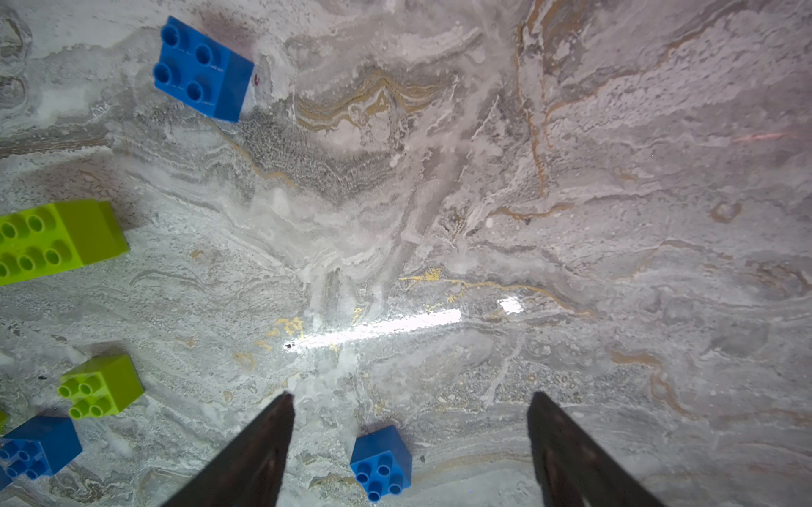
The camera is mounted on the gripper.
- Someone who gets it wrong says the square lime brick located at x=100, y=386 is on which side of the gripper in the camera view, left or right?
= right
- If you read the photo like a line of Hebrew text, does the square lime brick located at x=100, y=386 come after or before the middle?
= after
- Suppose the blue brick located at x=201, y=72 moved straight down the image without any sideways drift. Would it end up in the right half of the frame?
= no
